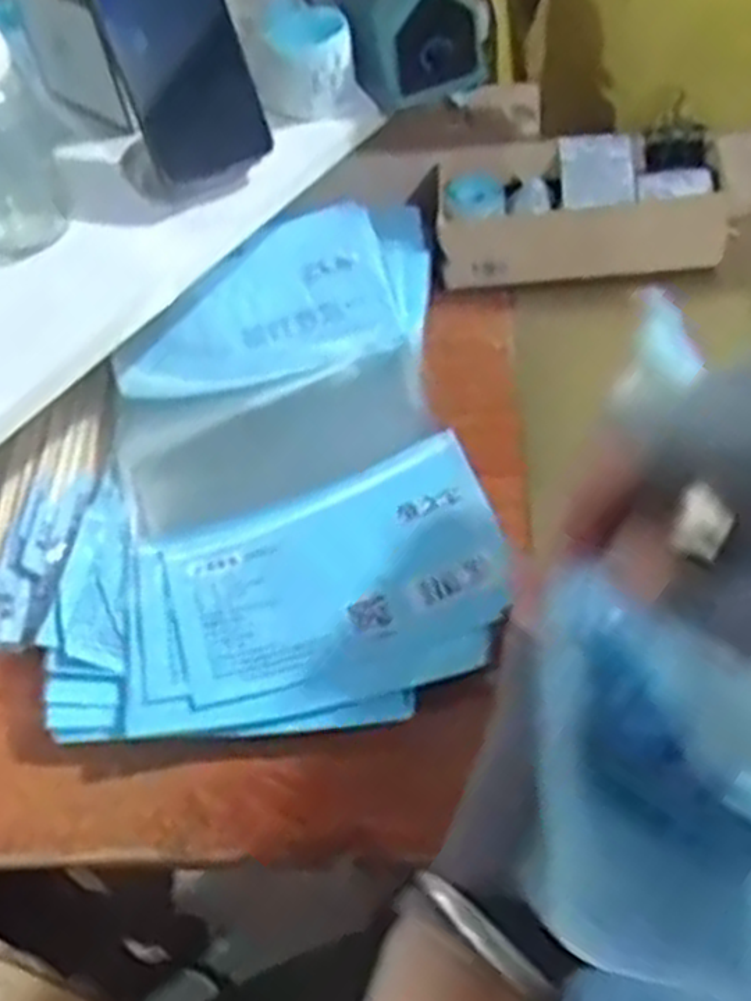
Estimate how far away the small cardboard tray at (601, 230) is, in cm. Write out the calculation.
Edge pixels: (434, 224), (726, 200)
Actual size ≈ 21.8 cm
Apparent size = √((726 - 434)² + (224 - 200)²) = 293 px
Focal length ≈ 1080 px
Distance = focal length · actual size / apparent size = 1080 · 21.8 / 293 = 80.4 cm
